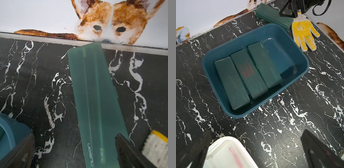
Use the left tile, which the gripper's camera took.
The loose green pencil case @ 95,94 sideways from the fingers: how far? Report lengths in inches. Return JSON. Count right as positive. -> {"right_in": 1.3}
Along the approach vector, what's the offset from the TCP to the loose green pencil case @ 95,94? Report lengths in inches. Return JSON. -> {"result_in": 2.9}
